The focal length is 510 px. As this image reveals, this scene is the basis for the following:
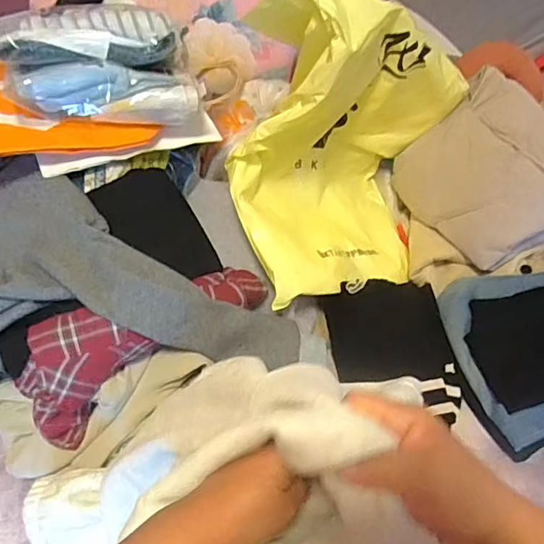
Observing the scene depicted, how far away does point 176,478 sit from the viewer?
1.228ft

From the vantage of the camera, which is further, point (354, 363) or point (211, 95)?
point (211, 95)

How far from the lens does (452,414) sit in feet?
2.714

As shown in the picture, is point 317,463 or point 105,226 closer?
point 317,463

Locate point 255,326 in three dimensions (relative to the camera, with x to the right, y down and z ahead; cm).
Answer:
(-2.5, 8.2, 75.0)

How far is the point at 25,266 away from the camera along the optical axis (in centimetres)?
71.9

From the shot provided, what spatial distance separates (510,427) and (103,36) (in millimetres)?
915

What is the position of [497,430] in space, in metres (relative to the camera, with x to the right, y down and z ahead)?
(0.381, 0.268, 0.835)

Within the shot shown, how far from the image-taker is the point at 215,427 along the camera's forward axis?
44.0 centimetres

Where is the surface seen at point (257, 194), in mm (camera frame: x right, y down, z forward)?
(-25, -131, 880)

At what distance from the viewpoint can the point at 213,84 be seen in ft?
3.496

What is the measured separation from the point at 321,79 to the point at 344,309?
380 millimetres

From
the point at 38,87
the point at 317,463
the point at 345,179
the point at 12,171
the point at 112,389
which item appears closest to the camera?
the point at 317,463

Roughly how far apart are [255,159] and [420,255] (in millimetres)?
373

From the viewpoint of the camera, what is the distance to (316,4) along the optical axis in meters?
0.693

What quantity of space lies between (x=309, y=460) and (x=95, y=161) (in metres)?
0.706

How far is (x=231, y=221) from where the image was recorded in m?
0.896

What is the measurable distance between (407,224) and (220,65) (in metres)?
0.500

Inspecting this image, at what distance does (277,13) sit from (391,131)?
364 mm

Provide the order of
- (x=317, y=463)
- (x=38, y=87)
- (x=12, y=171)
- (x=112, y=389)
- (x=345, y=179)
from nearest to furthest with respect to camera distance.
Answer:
(x=317, y=463) < (x=112, y=389) < (x=38, y=87) < (x=12, y=171) < (x=345, y=179)

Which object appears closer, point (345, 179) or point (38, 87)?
point (38, 87)

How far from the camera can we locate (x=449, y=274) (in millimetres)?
972

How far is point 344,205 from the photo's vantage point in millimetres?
1046
